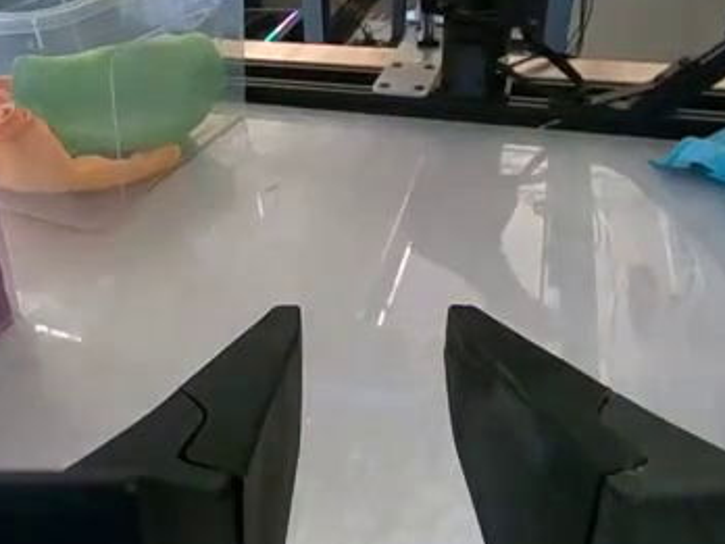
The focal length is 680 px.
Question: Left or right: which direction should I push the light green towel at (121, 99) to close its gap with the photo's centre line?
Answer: right

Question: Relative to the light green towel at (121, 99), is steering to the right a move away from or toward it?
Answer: away from

